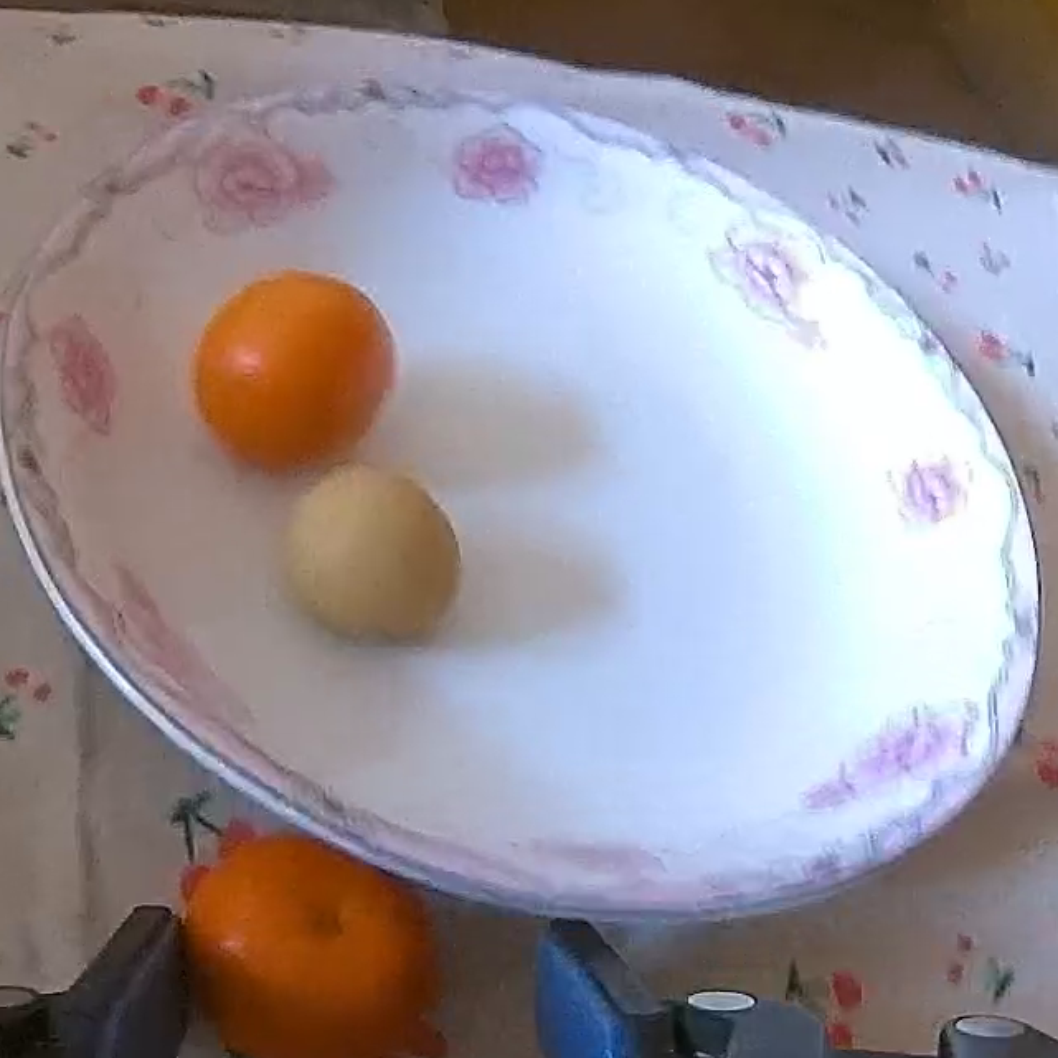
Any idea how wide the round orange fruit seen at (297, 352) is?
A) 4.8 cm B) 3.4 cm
B
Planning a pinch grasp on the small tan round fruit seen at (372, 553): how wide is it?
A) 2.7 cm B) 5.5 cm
A
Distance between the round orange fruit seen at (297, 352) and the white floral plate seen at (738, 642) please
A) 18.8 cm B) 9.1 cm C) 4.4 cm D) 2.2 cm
B
